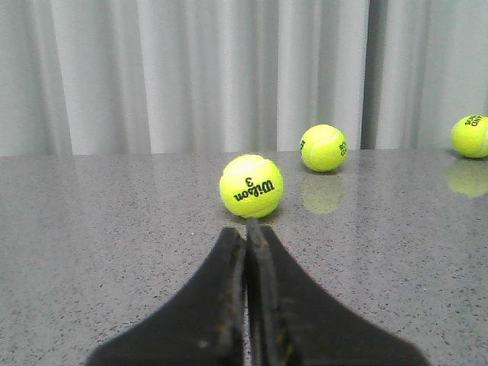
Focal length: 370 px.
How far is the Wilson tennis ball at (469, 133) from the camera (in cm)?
56.9
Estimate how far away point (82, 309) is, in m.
0.270
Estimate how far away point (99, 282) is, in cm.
30.1
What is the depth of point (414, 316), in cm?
25.3
